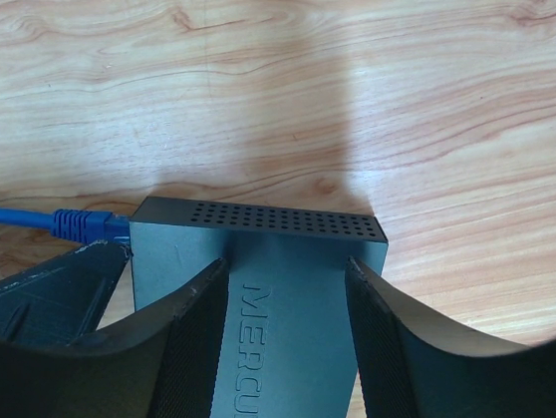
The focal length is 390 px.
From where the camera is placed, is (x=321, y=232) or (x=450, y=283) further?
(x=450, y=283)

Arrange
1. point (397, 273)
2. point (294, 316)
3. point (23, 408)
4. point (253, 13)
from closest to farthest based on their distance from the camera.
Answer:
point (23, 408) < point (253, 13) < point (294, 316) < point (397, 273)

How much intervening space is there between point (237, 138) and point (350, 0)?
6.5 centimetres

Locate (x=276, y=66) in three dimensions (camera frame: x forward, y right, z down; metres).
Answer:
(0.145, 0.000, -0.053)

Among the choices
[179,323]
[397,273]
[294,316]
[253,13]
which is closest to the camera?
[179,323]

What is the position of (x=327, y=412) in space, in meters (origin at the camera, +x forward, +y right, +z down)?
(0.184, 0.024, 0.099)

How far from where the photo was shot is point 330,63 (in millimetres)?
145

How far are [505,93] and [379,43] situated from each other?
0.055 metres

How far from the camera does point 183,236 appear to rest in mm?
146

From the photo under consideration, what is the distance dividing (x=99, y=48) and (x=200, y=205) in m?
0.069

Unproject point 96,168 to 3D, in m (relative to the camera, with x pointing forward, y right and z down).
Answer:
(0.161, -0.075, -0.017)

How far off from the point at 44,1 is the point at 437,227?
17.7cm

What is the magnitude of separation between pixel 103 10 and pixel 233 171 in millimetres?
73

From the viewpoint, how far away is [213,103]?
151 mm

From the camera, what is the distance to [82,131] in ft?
0.509

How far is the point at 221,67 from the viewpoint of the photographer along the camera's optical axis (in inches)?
5.73

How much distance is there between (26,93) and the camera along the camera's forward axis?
0.490ft

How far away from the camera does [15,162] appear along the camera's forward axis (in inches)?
6.31

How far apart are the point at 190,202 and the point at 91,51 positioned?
0.067m

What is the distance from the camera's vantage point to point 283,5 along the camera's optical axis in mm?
137

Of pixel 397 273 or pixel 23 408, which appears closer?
pixel 23 408

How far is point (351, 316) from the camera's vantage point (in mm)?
140
